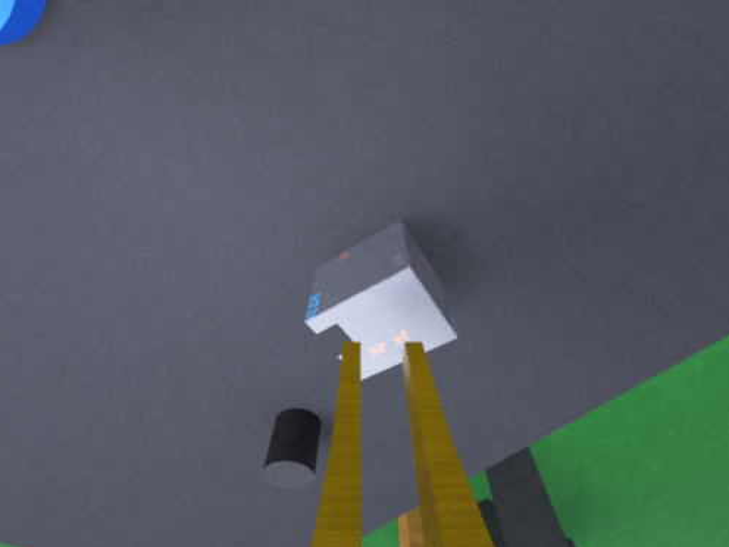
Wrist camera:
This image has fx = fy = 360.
The box @ column 379, row 300: more than 0.088 m from the lens or not? (yes/no)
Answer:
Yes
Which one is closer up, the cylinder @ column 293, row 449 or point column 394, row 227?
Answer:
Point column 394, row 227
How much is the distance from the cylinder @ column 293, row 449 to the box @ column 379, row 300?
Answer:
0.181 m
If you measured from the camera, would point column 278, row 87 or point column 503, row 522 be closer?
Answer:
Point column 278, row 87
Give me the range from the camera to point column 190, row 533.
Answer:
0.465 m
Depth estimate for point column 152, row 41, please.
Answer:
0.174 m
